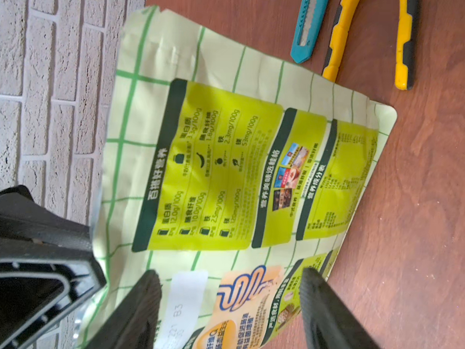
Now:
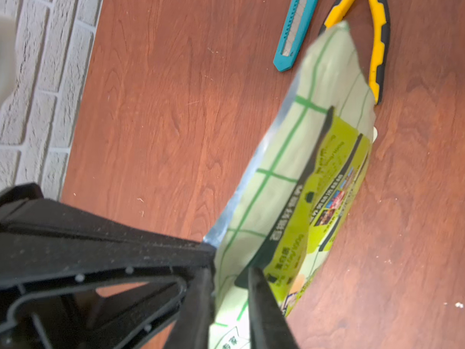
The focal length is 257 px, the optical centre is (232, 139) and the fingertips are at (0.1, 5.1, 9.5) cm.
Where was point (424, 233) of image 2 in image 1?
out of view
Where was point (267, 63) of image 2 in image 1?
[285, 57]
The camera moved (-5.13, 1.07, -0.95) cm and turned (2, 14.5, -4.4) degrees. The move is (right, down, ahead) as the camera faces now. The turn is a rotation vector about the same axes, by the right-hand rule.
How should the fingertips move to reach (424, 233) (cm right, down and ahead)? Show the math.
In image 1: out of view, so can't triangulate
Depth by eye ~ 22.1 cm
Right of the camera ~ 16.6 cm
Down from the camera ~ 7.6 cm
Offset = (right, down, depth) - fingertips = (16.6, 7.6, 22.1) - (0.1, 5.1, 9.5) = (16.5, 2.5, 12.6) cm
Would the fingertips close on that exact spot? no
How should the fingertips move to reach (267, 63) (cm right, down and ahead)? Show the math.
In image 1: (285, 57)
Lens distortion: small
With the camera's turn undone = (285, 57) rotated by (-2, -14.5, 4.4) degrees = (225, 70)
Disparity in x = 225 - 267 = -42 px
Pixels from centre = 225 - 232 = -7 px
Depth = (focal length * move right - pixels from centre * move ahead) / disparity = (257 * (-5.13) - (-7) * (-0.95)) / (-42) = (-1318.41 - 6.65) / (-42) = -1325.06 / (-42) = 31.5 cm
Right of the camera ~ 4.4 cm
Down from the camera ~ -8.6 cm
Offset = (right, down, depth) - fingertips = (4.4, -8.6, 31.5) - (0.1, 5.1, 9.5) = (4.3, -13.7, 22.0) cm
Would the fingertips close on that exact spot? no
